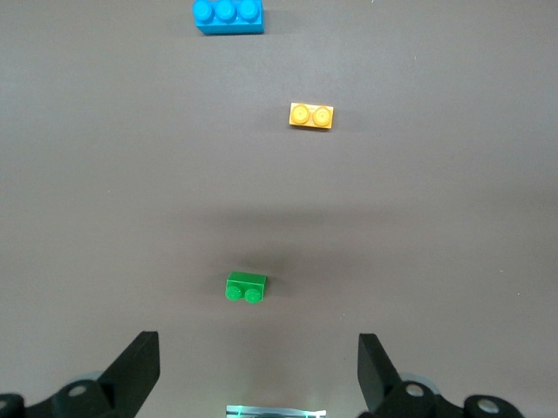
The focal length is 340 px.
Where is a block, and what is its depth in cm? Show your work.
Position in the image: (223, 16)
Edges: (194, 17), (263, 17)
Span in the image = 263 - 194 = 69 px
True span ≈ 9.4 cm
Depth = focal length * true span / span in the image = 340 * 9.4 / 69 = 46.3 cm
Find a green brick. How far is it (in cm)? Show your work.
Position in the image: (242, 285)
Edges: (227, 284), (263, 290)
Span in the image = sqrt((263 - 227)^2 + (290 - 284)^2) = 36 px
True span ≈ 6.2 cm
Depth = focal length * true span / span in the image = 340 * 6.2 / 36 = 58.6 cm
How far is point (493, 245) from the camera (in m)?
0.56
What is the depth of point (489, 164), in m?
0.53
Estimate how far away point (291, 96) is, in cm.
52.5
